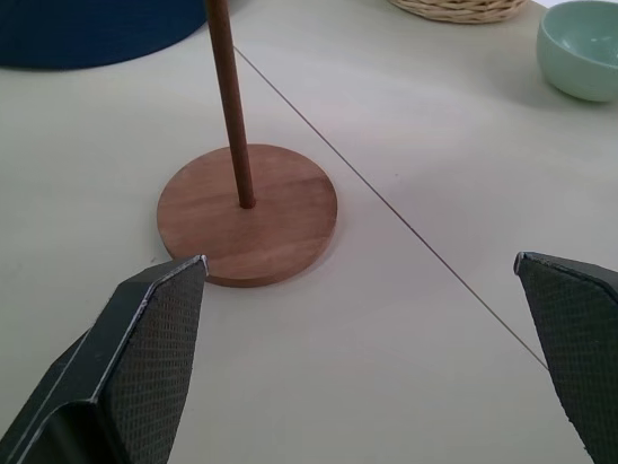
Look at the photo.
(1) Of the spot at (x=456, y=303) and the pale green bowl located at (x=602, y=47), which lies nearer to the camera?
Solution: the spot at (x=456, y=303)
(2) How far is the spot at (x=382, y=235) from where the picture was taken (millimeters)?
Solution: 331 mm
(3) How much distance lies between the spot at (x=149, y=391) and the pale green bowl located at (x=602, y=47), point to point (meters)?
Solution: 0.570 m
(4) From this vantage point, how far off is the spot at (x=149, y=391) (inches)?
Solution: 2.7 in
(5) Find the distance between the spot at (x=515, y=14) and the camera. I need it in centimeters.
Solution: 56.0 cm
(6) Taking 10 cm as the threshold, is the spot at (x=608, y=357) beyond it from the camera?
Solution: no
